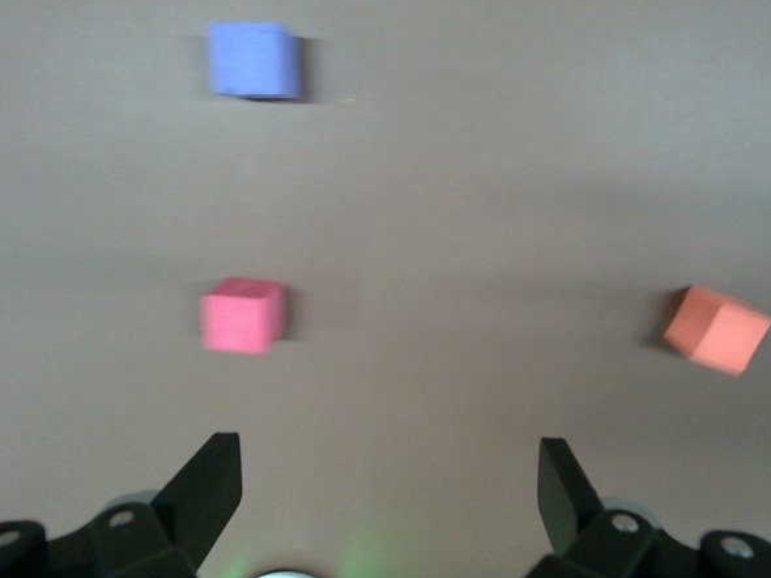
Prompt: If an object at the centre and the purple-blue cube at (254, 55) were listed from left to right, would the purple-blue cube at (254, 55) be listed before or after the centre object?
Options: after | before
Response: before

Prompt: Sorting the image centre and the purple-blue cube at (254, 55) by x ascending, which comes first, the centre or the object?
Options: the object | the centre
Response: the object

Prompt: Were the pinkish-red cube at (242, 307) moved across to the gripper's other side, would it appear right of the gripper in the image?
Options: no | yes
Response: yes

